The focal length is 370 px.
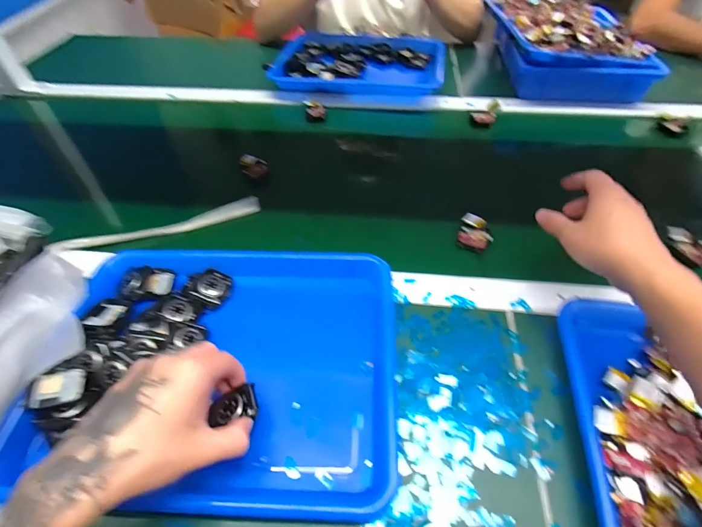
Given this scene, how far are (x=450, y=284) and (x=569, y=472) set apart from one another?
0.203m

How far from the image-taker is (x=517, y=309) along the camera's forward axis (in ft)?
1.329

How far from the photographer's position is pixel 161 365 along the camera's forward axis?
26.2cm

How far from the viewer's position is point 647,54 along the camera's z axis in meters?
0.639

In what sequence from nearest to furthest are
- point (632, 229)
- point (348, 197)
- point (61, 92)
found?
point (632, 229), point (61, 92), point (348, 197)

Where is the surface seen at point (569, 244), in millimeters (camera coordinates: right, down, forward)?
(203, -18, 342)

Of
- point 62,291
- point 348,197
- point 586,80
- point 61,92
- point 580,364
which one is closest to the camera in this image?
point 580,364

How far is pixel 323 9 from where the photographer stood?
2.922ft

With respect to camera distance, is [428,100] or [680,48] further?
[680,48]

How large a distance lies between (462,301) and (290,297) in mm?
194

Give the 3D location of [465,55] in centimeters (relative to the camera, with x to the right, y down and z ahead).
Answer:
(27.3, -49.5, 87.7)

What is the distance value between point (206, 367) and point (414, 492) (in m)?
0.195

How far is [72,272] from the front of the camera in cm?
39.2

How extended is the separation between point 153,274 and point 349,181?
0.807 meters

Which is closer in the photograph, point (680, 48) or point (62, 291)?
point (62, 291)

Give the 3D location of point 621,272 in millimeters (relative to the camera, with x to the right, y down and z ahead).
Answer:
(223, 8, 303)

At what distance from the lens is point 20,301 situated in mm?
303

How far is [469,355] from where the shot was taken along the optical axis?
374 mm

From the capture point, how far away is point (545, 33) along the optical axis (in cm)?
64.0

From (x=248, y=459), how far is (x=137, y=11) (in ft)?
6.585

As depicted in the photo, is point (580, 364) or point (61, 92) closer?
point (580, 364)

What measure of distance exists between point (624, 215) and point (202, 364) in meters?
0.358

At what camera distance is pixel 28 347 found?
33.5 cm
